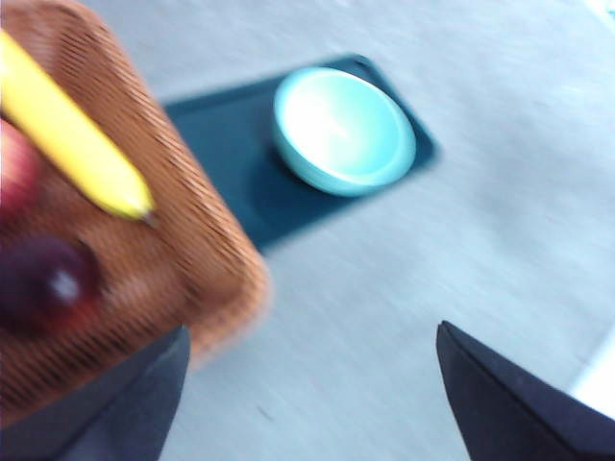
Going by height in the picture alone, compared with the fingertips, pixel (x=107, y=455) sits lower.
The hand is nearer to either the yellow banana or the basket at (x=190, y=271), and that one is the basket.
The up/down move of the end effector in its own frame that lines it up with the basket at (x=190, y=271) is 6.7 cm down.
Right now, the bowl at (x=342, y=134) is 33.7 cm from the gripper tips.
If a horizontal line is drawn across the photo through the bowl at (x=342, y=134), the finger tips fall below it.
